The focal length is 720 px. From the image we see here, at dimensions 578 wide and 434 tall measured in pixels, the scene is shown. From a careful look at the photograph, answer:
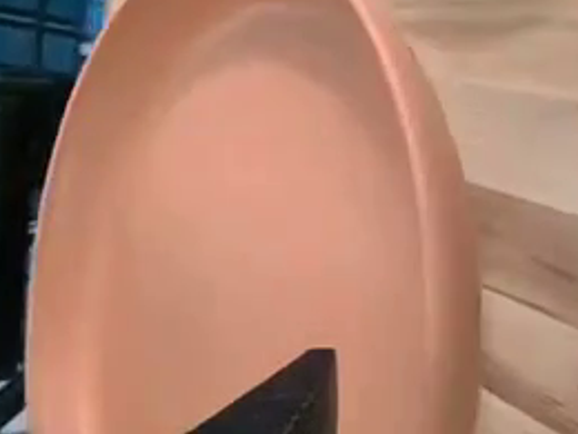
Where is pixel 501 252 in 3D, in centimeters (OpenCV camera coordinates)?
(9.3, 1.5, 30.5)

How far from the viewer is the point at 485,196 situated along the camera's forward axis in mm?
315

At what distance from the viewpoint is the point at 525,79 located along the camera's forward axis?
29.7cm

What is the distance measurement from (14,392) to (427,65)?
45.4 centimetres

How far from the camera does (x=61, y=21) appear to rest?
3.29m

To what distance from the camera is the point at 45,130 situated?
58.1 cm

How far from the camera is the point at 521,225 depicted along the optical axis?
0.30 meters

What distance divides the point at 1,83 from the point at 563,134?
0.43m

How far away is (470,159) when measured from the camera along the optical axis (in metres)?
0.32

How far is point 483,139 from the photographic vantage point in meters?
0.32

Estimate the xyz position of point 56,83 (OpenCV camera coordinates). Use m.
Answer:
(-0.176, -0.103, 0.597)

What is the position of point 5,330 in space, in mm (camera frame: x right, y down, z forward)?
(-350, 144, 963)

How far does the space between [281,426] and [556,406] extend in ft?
0.77

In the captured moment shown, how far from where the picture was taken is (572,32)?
0.28 metres

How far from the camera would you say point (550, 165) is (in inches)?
11.20

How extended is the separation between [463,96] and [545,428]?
154 mm
